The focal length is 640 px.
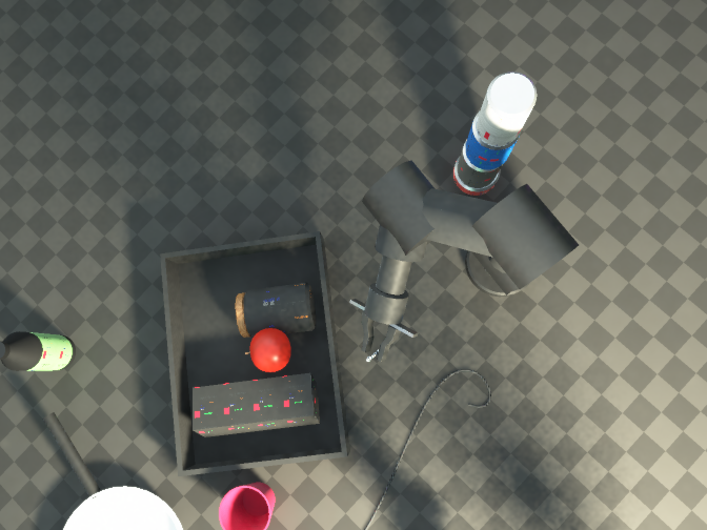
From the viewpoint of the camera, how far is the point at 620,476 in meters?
1.143

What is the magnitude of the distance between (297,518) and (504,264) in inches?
24.89

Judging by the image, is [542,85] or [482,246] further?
[542,85]

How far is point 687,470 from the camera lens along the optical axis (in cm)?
113.8

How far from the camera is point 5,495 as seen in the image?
3.945ft

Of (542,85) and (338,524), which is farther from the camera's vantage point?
(542,85)

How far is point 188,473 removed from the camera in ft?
3.658

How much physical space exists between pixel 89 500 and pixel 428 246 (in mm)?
777

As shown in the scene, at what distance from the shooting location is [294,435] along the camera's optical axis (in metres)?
1.185

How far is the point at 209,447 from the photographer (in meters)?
1.191

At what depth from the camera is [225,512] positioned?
1.088 m

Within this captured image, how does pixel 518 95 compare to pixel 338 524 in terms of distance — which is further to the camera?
pixel 338 524

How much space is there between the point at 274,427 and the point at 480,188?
22.82 inches

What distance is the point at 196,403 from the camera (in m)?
1.128

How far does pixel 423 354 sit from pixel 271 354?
0.289 metres

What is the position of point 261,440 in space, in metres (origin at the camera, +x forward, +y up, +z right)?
(1.187, -0.326, -0.171)

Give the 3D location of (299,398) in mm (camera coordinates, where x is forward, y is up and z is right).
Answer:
(1115, -232, -94)
